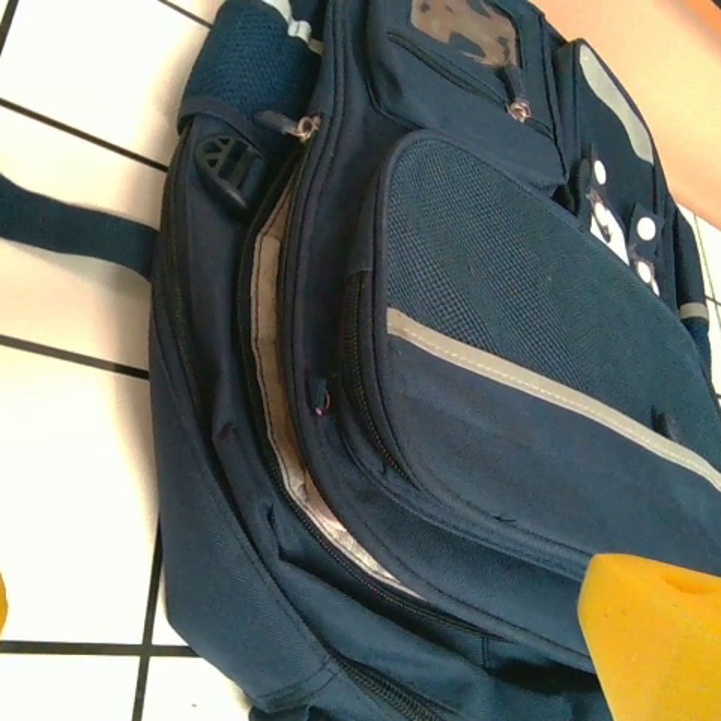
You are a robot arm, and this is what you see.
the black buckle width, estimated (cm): 3.2
